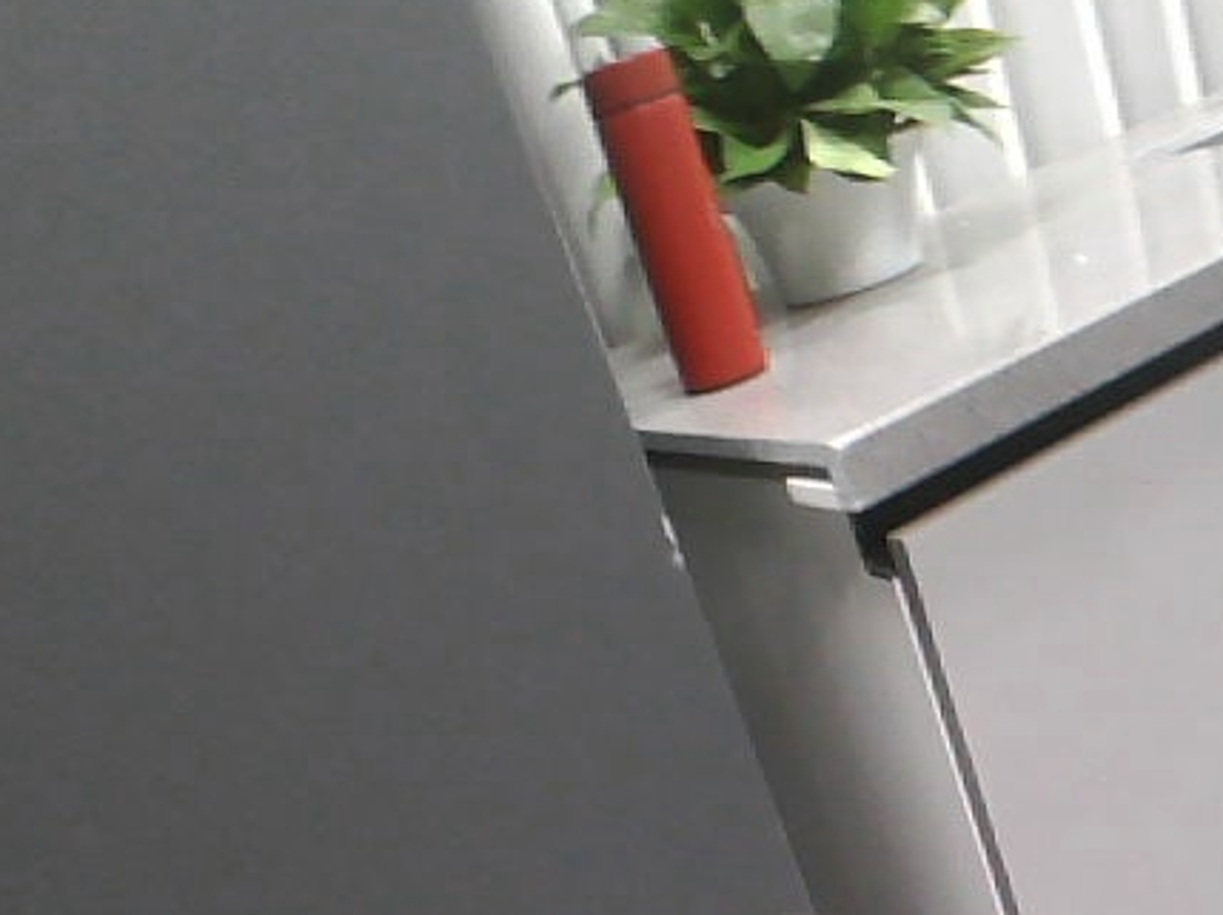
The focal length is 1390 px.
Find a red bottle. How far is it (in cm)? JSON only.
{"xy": [682, 223], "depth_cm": 112.0}
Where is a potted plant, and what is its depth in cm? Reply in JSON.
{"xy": [808, 101], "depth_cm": 131.7}
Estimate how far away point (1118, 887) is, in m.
1.015
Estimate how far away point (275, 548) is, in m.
0.533
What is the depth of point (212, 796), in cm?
52.8
